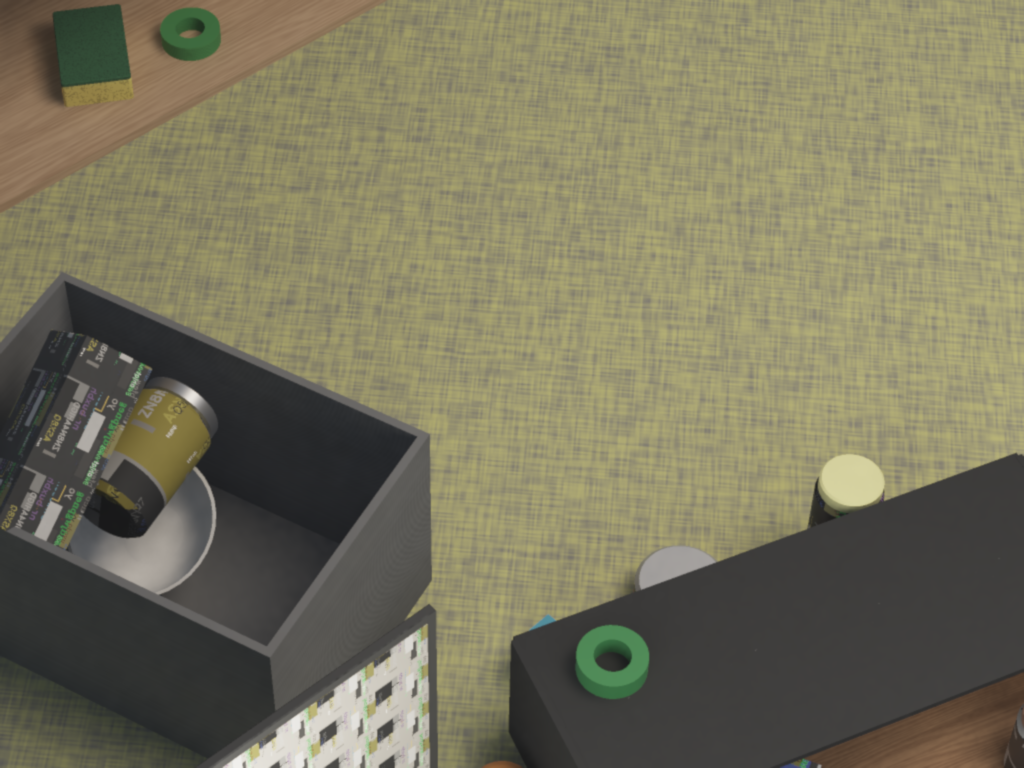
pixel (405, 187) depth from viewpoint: 272 cm
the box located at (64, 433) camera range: 218 cm
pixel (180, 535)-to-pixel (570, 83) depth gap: 46 cm
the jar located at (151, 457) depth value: 226 cm
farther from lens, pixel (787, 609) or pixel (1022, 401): pixel (1022, 401)
